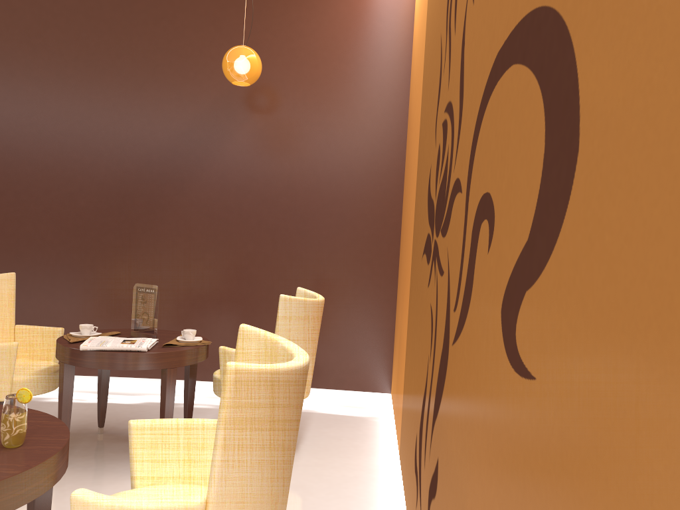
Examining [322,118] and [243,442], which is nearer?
[243,442]

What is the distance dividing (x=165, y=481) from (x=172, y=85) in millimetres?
3783

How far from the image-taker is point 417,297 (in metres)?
2.88

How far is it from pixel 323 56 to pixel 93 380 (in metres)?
3.40

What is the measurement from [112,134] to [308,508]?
11.5 feet

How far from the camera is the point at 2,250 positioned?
484cm

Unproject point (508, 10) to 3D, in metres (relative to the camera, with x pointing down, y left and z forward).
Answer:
(-0.47, -0.33, 1.14)

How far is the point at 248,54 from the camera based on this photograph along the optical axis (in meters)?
4.33

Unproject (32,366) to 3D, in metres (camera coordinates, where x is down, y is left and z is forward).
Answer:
(0.69, 1.90, 3.63)

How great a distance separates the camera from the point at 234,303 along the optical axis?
16.5 ft

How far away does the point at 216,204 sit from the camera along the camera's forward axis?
5.01 meters

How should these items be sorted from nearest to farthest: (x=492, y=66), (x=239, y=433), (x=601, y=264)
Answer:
(x=601, y=264)
(x=492, y=66)
(x=239, y=433)

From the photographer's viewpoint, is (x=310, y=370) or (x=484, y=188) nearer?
(x=484, y=188)

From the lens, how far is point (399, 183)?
4.97 m

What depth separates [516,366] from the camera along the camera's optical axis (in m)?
0.91

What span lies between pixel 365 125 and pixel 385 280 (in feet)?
4.35

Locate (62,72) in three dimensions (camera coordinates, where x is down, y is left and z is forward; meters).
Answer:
(-1.51, 2.31, 4.89)

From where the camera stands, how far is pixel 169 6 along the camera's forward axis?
497 centimetres

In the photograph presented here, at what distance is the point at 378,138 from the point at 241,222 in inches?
53.7

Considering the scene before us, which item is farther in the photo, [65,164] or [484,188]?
[65,164]

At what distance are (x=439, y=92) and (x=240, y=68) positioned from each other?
7.62 ft

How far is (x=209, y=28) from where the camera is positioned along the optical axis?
499cm

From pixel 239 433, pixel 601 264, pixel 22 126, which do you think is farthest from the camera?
pixel 22 126
